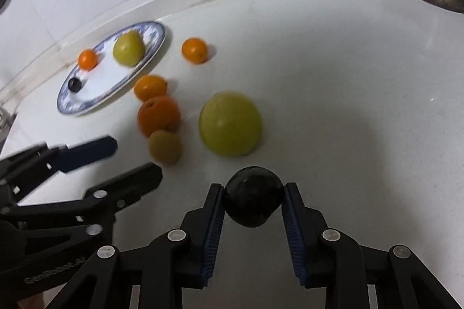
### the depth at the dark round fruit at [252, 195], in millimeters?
About 107 millimeters from the camera.

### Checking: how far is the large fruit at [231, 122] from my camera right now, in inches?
It's roughly 6.4 inches from the lens.

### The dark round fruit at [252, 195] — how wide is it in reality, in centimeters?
I'd put it at 2.6 centimeters.

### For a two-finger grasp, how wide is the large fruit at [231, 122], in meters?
0.046 meters or so.

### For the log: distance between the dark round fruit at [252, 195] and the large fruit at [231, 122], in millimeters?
Looks like 66 millimeters.

